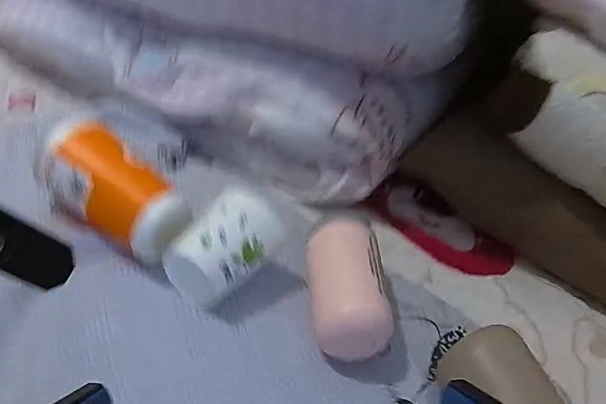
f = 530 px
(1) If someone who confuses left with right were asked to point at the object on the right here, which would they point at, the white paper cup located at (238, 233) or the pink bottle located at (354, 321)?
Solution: the white paper cup
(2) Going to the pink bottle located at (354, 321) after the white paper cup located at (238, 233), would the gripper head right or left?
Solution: right
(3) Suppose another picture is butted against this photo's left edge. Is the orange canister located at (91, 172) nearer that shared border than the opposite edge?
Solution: yes
